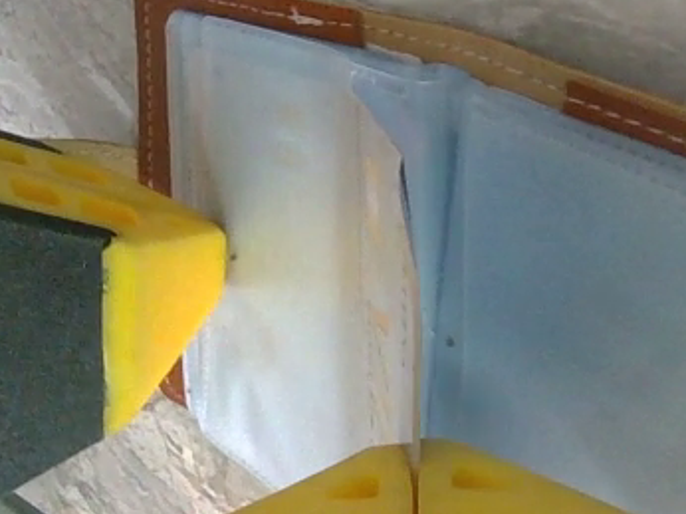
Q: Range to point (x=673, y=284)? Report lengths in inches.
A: ~4 inches.
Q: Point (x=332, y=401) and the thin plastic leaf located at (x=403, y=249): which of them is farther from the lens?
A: Point (x=332, y=401).
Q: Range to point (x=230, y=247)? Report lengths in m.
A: ~0.16 metres.
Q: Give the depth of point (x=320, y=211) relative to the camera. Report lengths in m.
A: ~0.14 metres.
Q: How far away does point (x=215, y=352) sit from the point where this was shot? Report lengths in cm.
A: ~17 centimetres.
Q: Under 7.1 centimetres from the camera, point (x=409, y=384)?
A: No.
